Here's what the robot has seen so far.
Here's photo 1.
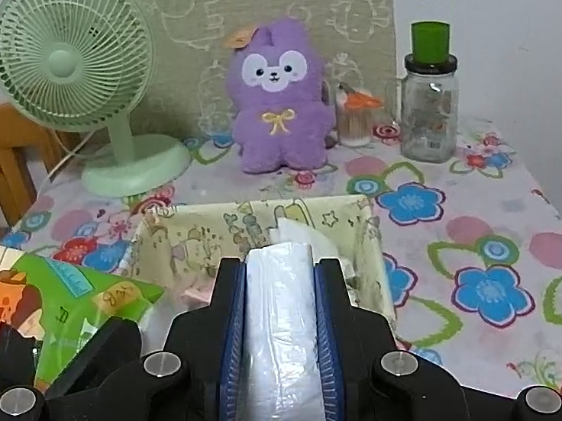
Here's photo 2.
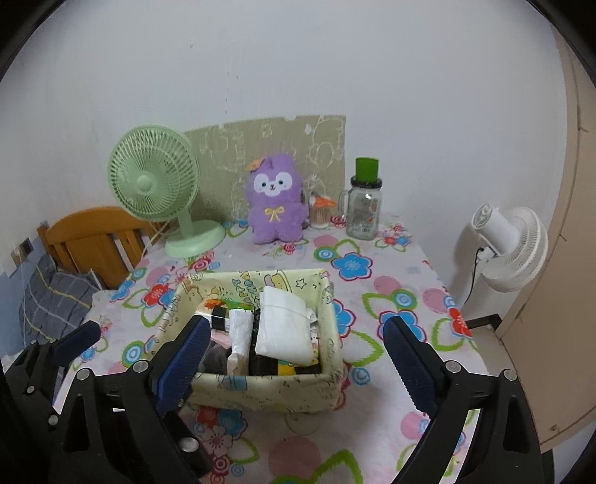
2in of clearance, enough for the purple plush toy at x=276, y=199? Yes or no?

No.

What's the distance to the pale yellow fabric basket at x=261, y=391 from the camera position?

6.9in.

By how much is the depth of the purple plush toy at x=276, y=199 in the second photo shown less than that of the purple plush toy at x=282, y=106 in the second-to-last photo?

4.9in.

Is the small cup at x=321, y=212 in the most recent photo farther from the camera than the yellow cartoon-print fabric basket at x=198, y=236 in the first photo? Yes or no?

Yes.

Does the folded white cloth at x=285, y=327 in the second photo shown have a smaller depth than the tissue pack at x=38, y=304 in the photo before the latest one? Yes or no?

No.

